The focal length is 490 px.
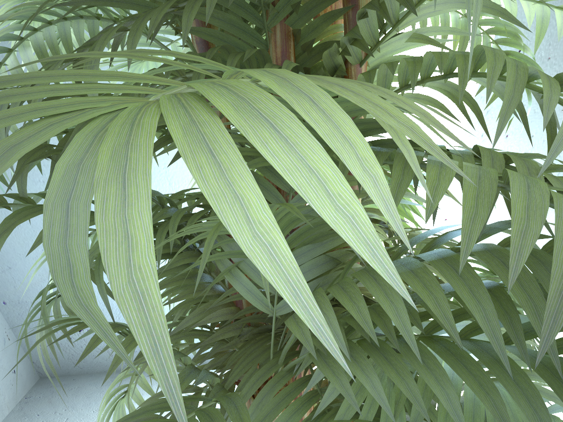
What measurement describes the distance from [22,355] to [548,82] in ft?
7.98

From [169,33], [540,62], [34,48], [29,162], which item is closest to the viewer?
[29,162]

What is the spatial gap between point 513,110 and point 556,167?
0.05m

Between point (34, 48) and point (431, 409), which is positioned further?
point (34, 48)

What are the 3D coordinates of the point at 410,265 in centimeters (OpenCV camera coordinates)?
(8, 3, 30)

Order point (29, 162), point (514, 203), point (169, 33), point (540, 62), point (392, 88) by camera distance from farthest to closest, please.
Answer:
point (540, 62) → point (169, 33) → point (392, 88) → point (29, 162) → point (514, 203)

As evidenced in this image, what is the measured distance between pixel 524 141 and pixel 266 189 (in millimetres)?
1558

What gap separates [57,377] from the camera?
524 millimetres

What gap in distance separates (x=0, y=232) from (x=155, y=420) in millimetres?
206

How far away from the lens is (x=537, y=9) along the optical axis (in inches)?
25.5

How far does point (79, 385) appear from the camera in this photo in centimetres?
228

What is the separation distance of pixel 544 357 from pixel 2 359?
2238 mm

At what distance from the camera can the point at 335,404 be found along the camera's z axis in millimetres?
401

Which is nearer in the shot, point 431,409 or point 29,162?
point 431,409

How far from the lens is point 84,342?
2232 mm

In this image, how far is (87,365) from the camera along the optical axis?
2359 mm

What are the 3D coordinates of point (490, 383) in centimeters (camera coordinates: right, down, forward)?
(12, 10, 28)

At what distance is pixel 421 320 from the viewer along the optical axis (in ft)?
1.16

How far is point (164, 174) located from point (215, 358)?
1.15 meters

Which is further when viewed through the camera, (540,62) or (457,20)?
(540,62)

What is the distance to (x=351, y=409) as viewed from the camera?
37 cm

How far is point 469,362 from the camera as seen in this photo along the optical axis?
0.96 feet

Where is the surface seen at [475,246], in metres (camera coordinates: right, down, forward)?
(0.11, 0.02, 0.29)
